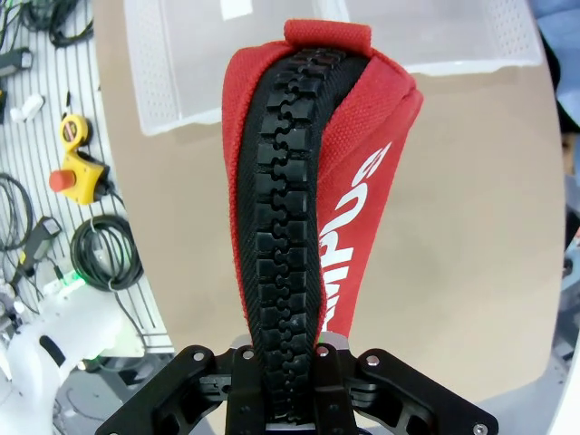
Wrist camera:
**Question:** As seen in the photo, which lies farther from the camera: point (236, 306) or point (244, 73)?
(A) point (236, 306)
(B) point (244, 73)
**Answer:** (A) point (236, 306)

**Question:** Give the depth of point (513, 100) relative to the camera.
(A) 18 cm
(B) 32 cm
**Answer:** (B) 32 cm

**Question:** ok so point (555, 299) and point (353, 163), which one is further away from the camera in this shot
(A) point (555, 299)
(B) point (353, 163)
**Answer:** (A) point (555, 299)

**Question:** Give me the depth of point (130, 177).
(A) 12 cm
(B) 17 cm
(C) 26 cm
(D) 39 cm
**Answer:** (D) 39 cm

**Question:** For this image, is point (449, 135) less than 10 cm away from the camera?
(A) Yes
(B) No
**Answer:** (B) No

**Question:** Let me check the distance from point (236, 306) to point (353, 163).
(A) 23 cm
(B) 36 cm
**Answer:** (B) 36 cm

